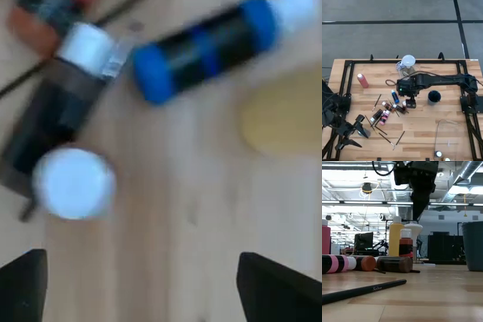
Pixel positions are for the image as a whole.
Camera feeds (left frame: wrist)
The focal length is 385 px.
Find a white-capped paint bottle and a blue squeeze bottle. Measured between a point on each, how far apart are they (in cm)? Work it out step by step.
White-capped paint bottle: pixel (73, 183), depth: about 14.3 cm
Blue squeeze bottle: pixel (209, 49), depth: about 20.3 cm
Offset in the image plane: about 10.0 cm
Depth offset = 20.3 - 14.3 = 6.0 cm
Total distance = sqrt(offset in the image plane^2 + depth offset^2) = sqrt(10.0^2 + 6.0^2) = 11.7 cm
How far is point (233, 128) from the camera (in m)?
0.24
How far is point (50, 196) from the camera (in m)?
0.14
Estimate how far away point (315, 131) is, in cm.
15.7
